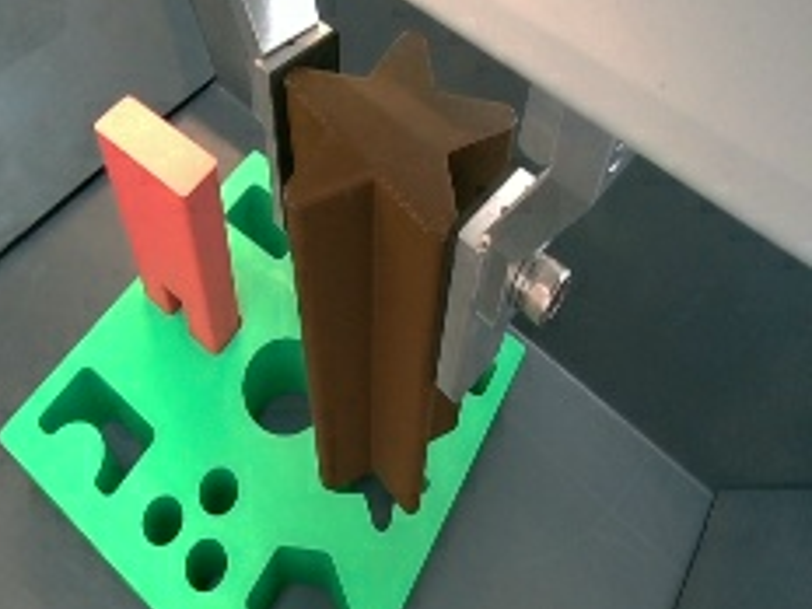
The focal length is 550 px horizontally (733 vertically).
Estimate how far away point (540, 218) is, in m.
0.100
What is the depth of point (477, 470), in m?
0.373
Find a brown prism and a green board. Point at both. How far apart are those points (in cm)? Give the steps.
Brown prism: pixel (386, 162), depth: about 11.6 cm
Green board: pixel (232, 565), depth: about 28.7 cm
Offset across the image: about 12.9 cm
Depth offset = 28.7 - 11.6 = 17.1 cm
Total distance = sqrt(offset across the image^2 + depth offset^2) = sqrt(12.9^2 + 17.1^2) = 21.4 cm
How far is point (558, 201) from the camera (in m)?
0.098
